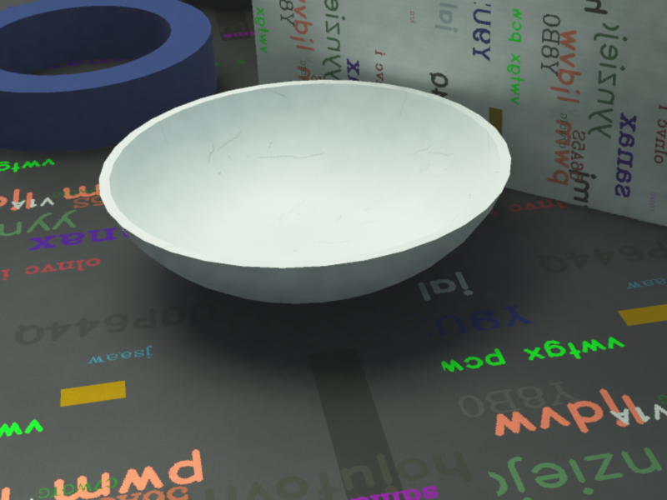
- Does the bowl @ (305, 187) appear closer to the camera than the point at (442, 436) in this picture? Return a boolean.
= False
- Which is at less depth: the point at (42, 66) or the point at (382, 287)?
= point at (382, 287)
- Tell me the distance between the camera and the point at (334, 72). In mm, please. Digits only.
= 436
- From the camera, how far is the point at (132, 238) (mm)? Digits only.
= 347
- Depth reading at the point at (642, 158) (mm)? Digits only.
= 384
